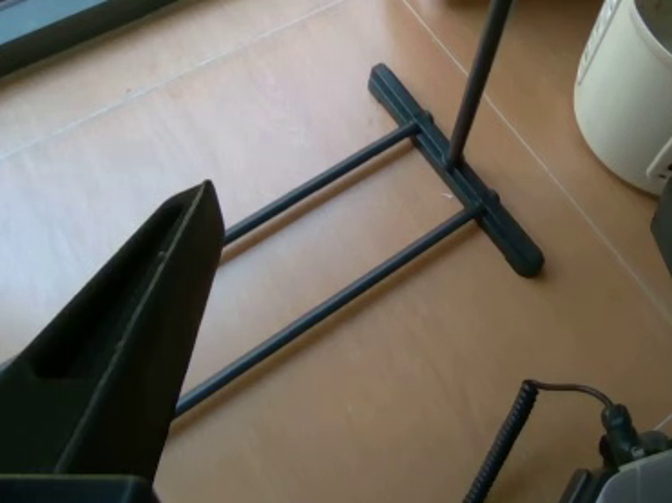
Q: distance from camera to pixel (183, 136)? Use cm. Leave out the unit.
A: 94.4
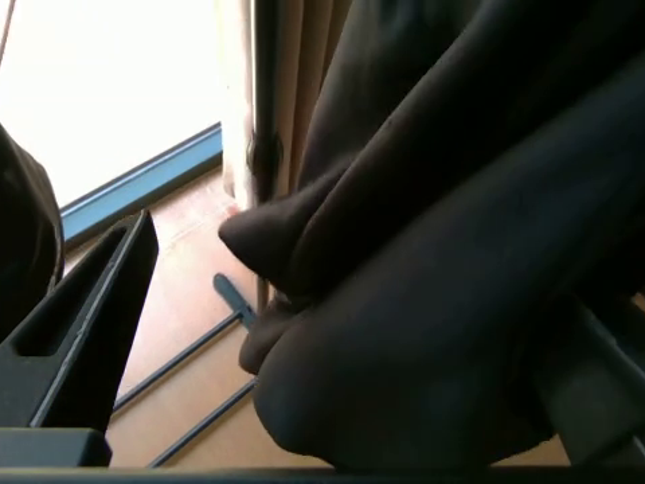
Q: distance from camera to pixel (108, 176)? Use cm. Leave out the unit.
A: 120.3
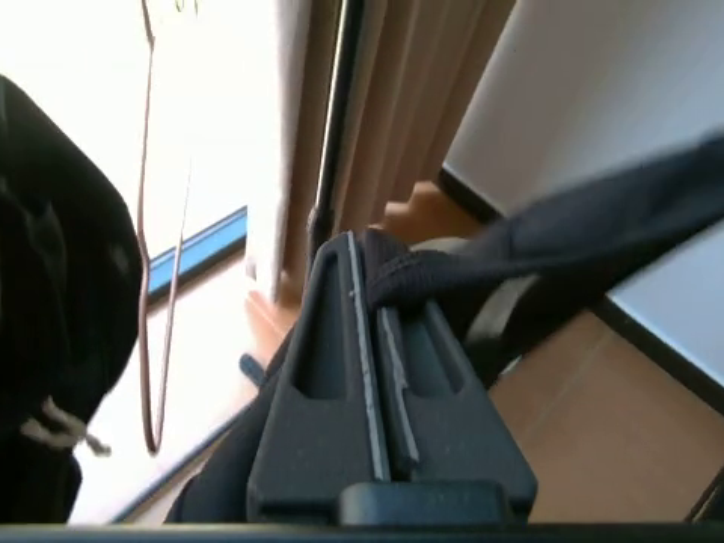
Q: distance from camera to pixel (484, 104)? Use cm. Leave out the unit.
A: 156.1
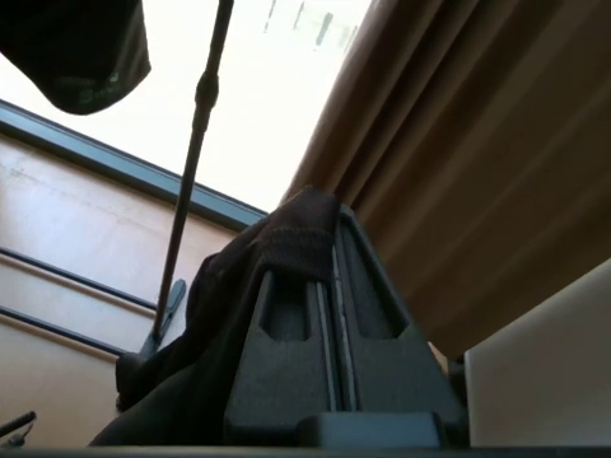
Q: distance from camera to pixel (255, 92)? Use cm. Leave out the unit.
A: 126.6
